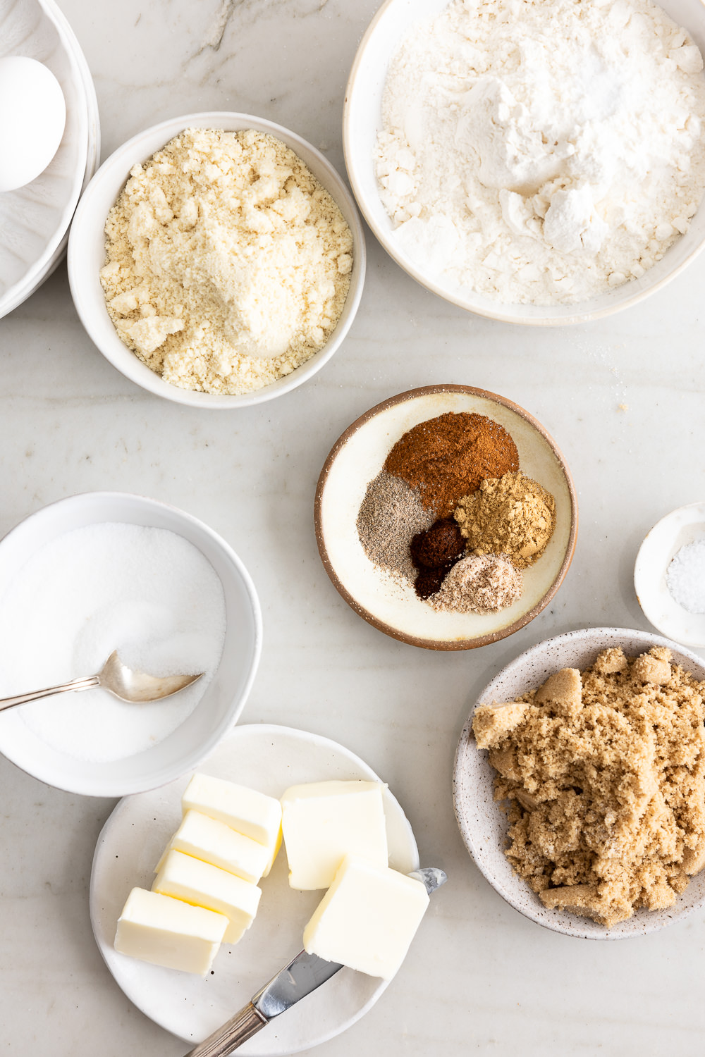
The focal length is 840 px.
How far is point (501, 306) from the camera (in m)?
0.347
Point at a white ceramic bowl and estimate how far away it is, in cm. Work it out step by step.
Pixel: (96, 255)
Edges: (69, 261), (362, 246)
Size in the image = √((362 − 69)² + (261 − 246)²) = 293 px
Real size ≈ 12.1 cm
Distance from the camera = focal length × real size / size in the image = 840 × 12.1 / 293 = 34.7 cm
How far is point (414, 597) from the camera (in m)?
0.365
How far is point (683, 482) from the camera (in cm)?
38.6
